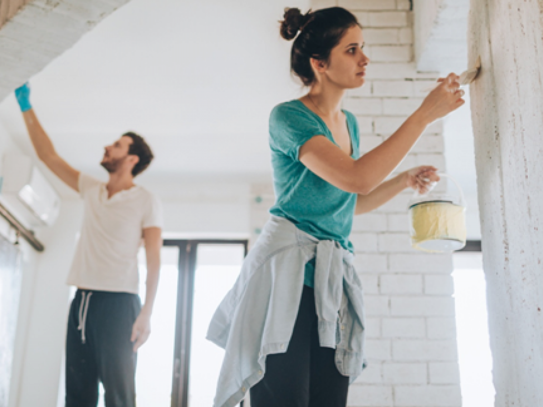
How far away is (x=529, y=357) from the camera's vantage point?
1.14 m

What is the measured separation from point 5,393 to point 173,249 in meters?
1.64

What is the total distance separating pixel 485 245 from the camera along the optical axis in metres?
1.39

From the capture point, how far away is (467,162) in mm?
5043

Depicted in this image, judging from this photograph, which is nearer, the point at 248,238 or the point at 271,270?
the point at 271,270

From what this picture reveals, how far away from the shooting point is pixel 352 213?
148 centimetres

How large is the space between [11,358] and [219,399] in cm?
377

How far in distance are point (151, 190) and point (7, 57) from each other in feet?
9.36

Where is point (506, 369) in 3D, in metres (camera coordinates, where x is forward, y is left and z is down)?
(1.26, -0.47, 0.33)

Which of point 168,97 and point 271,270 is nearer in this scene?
point 271,270

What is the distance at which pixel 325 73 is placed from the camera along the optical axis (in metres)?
1.52

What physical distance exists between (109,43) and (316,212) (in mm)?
2449

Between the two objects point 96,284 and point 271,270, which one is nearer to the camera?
point 271,270

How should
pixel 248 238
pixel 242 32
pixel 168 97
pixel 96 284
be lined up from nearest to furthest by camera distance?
pixel 96 284
pixel 242 32
pixel 168 97
pixel 248 238

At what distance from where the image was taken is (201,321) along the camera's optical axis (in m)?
5.07

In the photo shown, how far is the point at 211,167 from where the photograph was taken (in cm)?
500

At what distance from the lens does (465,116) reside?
14.0 feet

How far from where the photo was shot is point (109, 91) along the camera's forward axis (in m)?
4.01

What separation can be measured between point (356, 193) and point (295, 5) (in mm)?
1881

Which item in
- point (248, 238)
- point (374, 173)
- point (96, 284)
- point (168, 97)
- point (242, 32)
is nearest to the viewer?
point (374, 173)

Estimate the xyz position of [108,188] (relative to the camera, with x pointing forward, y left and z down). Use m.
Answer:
(2.82, 0.71, -0.06)

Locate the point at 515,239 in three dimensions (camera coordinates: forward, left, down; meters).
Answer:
(1.22, -0.48, 0.07)

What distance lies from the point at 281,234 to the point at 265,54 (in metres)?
2.37
